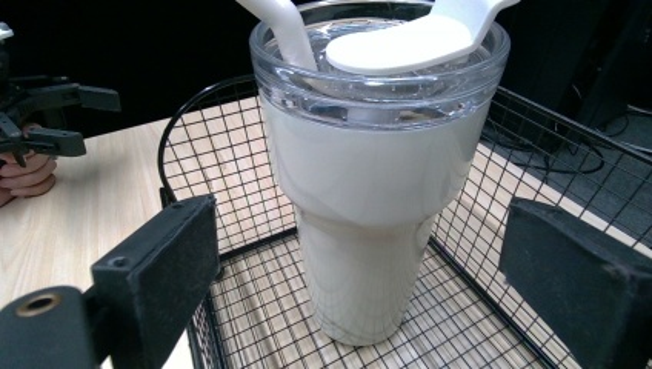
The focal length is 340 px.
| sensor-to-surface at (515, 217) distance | 88 mm |
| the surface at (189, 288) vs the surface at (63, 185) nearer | the surface at (189, 288) |
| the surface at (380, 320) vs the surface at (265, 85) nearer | the surface at (265, 85) |
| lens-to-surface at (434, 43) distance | 129 mm |
